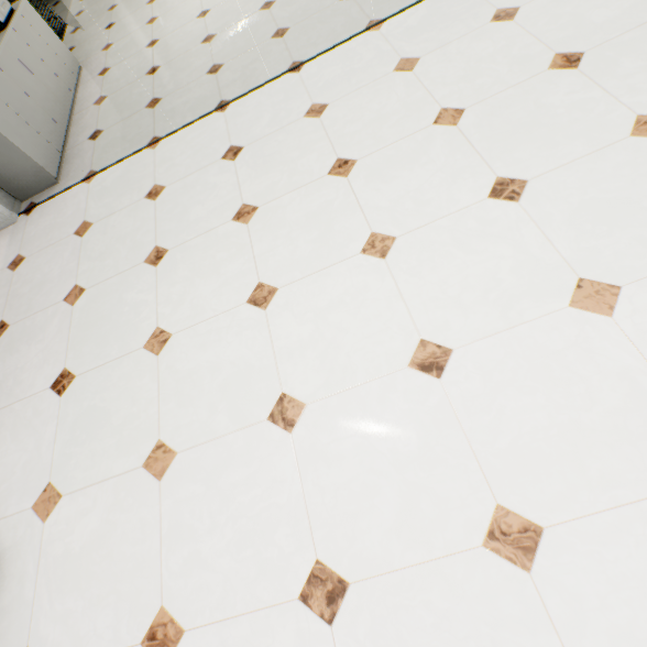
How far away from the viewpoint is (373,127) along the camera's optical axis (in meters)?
2.51

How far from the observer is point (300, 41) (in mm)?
3392

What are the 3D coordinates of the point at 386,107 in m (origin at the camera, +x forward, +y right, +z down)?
(2.56, 0.46, -1.55)

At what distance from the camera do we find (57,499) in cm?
197

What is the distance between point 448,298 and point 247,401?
1.16m

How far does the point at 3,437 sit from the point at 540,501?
3.08 metres

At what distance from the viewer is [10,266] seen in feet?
10.7

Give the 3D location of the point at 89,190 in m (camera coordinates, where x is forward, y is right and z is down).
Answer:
(3.43, -2.23, -1.26)

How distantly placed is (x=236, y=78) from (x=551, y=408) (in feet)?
12.6

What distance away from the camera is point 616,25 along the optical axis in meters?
2.20

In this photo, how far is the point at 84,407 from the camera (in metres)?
2.21

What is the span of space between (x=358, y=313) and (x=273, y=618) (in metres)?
1.39

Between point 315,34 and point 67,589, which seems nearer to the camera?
point 67,589

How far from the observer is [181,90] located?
3747 millimetres

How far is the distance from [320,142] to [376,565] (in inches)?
103

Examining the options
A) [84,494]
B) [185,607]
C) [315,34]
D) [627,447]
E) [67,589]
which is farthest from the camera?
[315,34]

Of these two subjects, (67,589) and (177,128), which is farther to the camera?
(177,128)

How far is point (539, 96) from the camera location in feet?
7.03

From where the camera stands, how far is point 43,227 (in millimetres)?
3401

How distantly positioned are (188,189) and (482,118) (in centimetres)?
220

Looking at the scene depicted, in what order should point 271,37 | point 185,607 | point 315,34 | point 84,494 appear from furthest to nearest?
point 271,37
point 315,34
point 84,494
point 185,607

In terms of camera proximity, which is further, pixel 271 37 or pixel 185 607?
pixel 271 37

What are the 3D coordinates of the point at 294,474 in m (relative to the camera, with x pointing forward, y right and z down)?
(1.61, -0.13, 0.70)
